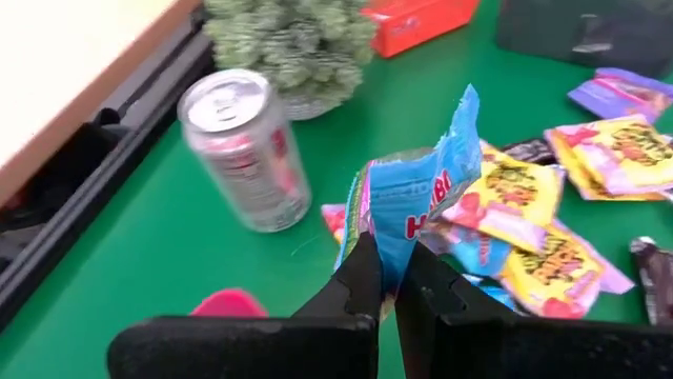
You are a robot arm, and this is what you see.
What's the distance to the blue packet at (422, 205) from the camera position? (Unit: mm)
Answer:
81
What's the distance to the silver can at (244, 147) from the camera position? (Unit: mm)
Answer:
201
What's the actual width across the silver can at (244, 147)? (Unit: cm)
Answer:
5.9
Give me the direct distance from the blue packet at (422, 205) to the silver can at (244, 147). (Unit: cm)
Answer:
14.5
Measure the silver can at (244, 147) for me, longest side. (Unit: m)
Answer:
0.128
